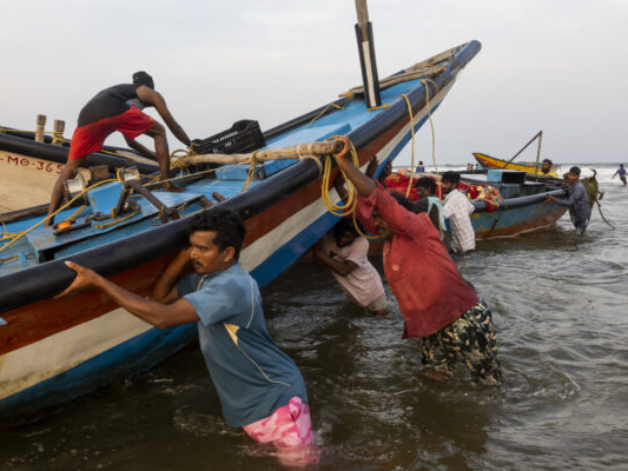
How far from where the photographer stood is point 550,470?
220 centimetres

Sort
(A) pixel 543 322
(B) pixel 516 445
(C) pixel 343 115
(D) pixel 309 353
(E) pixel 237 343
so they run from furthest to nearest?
(C) pixel 343 115 > (A) pixel 543 322 > (D) pixel 309 353 > (B) pixel 516 445 > (E) pixel 237 343

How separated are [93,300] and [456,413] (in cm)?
215

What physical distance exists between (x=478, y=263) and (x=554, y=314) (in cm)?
232

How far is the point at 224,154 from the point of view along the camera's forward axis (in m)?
4.13

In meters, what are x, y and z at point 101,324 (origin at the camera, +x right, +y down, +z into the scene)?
(-1.11, 0.46, 2.32)

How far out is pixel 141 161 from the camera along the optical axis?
624 cm

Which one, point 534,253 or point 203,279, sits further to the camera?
point 534,253

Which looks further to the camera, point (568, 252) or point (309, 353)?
point (568, 252)

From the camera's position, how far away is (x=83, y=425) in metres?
2.51

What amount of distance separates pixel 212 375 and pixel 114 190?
228 cm

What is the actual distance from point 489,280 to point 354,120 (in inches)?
108

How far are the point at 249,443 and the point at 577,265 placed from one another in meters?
5.97

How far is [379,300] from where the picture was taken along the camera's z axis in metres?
4.36

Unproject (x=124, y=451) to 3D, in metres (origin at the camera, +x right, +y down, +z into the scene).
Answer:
(-0.98, 1.12, 2.29)

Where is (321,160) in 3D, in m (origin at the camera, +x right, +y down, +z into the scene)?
(0.05, -0.57, 3.39)

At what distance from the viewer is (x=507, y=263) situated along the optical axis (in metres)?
6.72

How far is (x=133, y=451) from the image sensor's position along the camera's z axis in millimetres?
2289

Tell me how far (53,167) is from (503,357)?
5744 millimetres

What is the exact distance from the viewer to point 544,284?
5.52 metres

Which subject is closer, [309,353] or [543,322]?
[309,353]

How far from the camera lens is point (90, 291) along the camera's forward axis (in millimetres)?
2162

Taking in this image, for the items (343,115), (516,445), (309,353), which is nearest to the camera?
(516,445)
